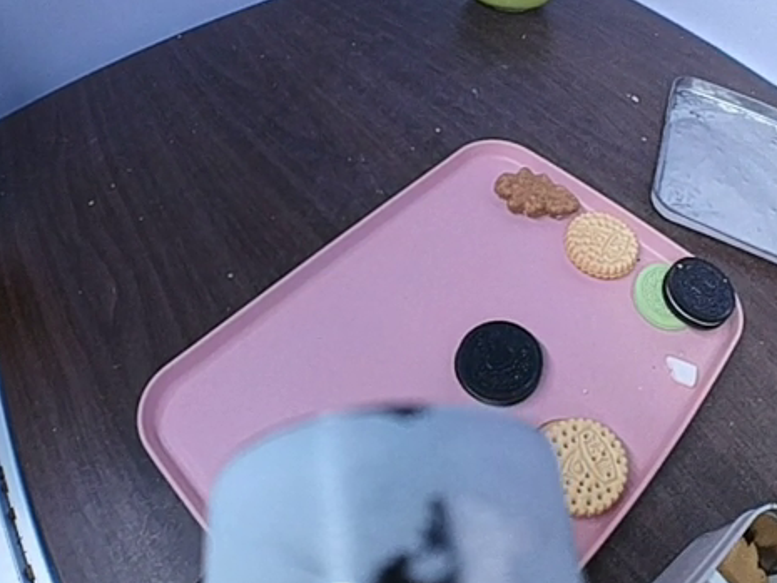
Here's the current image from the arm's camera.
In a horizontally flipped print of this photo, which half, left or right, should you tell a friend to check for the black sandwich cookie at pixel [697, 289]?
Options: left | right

left

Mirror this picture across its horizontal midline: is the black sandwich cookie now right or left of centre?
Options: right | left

right

